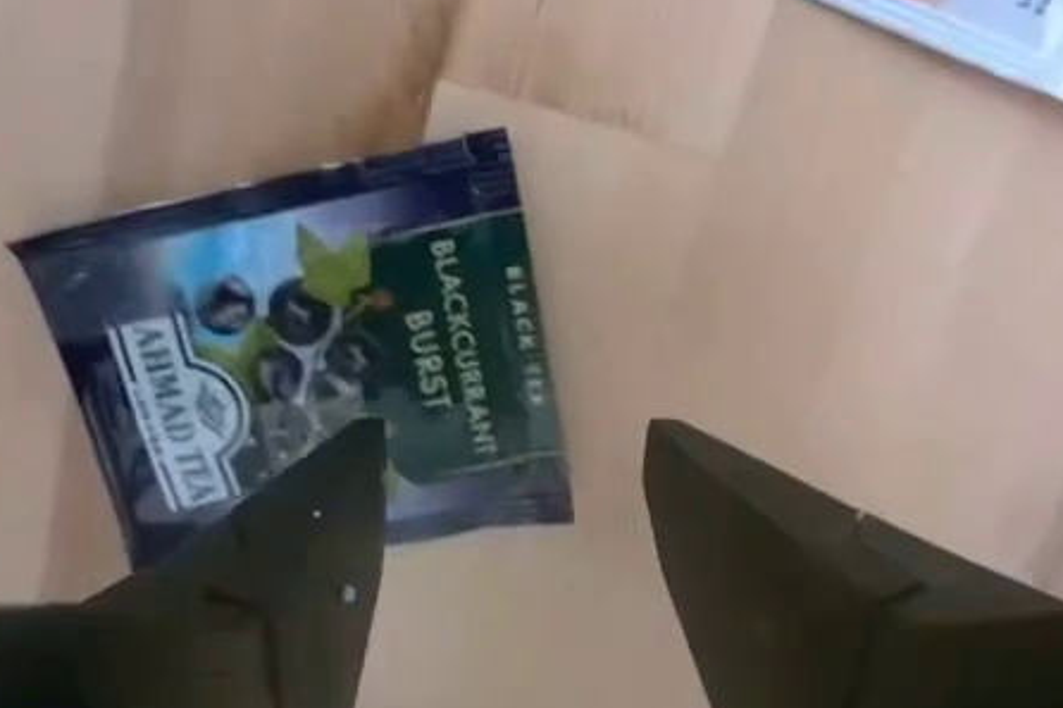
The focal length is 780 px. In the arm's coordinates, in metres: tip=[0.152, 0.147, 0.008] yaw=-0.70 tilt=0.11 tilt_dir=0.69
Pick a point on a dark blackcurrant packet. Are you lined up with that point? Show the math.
Dark blackcurrant packet: at (282, 306)
Where the gripper would land: (522, 412)
Offset right in the picture ≈ -0.037 m
Offset up in the picture ≈ 0.017 m
Picture right, in the arm's axes = (cos(yaw), sin(yaw)) = (cos(-0.70), sin(-0.70)) = (0.765, -0.644)
Picture up, in the arm's axes = (-sin(yaw), cos(yaw)) = (0.644, 0.765)
Move = offset right × picture right + offset up × picture up = -0.037 × (0.765, -0.644) + 0.017 × (0.644, 0.765) = (-0.017, 0.037) m
Target = tip + move = (0.152, 0.147) + (-0.017, 0.037) = (0.135, 0.184) m
Length of the move = √((-0.017)² + 0.037²) = 0.041 m
Lined up (within 0.02 m)? 0.041 ≥ 0.02, so no
